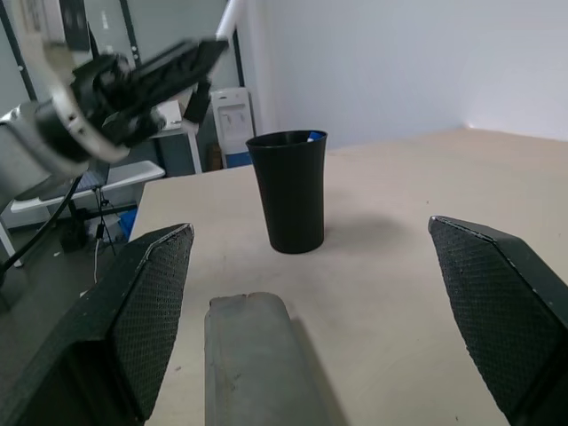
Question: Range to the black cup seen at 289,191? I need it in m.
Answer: 0.341

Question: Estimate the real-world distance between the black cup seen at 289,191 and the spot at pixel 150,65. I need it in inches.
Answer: 6.4

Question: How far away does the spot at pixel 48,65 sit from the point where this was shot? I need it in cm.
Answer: 22.6

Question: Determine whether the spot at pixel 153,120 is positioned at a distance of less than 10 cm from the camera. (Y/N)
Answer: N

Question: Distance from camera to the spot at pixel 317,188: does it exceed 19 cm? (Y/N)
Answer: Y

